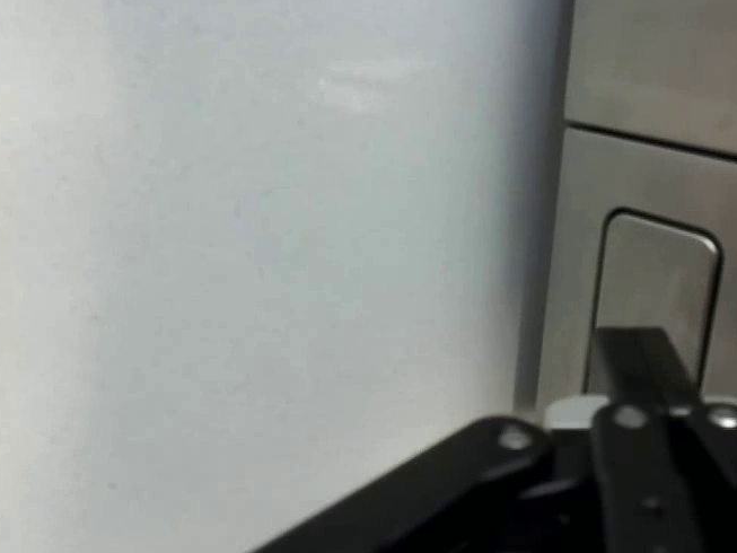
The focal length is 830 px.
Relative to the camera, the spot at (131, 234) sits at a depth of 17 cm.
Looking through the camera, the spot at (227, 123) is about 18 cm away.
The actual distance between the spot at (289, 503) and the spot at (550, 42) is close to 14 cm.
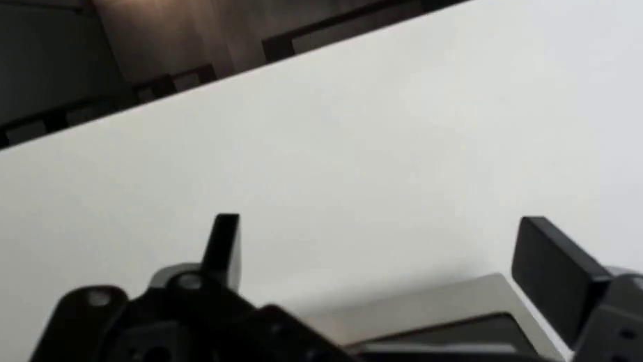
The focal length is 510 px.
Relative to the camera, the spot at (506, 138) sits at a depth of 51 cm.
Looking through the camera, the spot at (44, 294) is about 55 cm away.
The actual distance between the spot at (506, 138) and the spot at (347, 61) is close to 17 cm.
